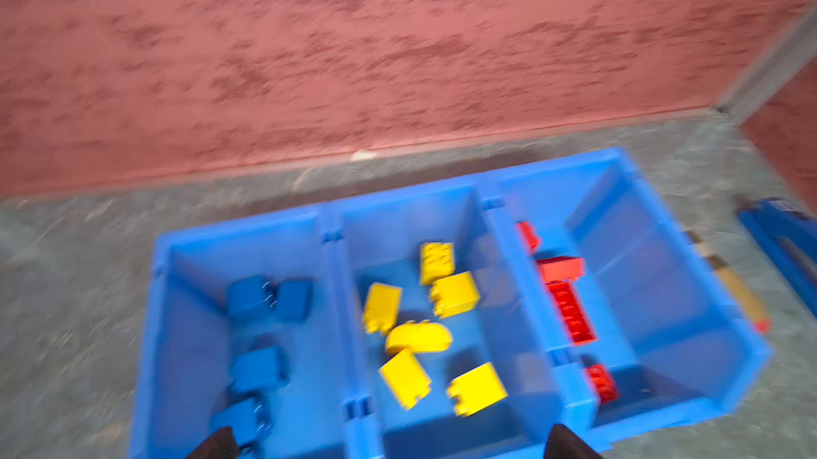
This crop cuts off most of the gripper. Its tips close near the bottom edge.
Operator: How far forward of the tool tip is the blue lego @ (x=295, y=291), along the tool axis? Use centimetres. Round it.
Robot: 24 cm
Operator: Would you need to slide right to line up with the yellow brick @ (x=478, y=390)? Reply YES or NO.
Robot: YES
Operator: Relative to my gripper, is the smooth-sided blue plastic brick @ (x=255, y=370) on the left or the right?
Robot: left
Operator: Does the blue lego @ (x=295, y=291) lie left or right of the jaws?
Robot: left
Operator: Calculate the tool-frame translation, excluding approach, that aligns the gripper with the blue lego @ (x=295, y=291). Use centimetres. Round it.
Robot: left by 10 cm; down by 10 cm
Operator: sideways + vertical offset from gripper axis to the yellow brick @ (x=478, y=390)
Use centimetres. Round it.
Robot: right by 9 cm; down by 14 cm
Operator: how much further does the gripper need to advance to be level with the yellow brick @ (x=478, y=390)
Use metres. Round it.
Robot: 0.15 m
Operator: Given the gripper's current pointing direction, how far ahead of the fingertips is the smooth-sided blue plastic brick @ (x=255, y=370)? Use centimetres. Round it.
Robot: 17 cm
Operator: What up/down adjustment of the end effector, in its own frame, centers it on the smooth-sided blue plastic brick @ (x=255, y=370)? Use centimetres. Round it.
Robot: down by 13 cm
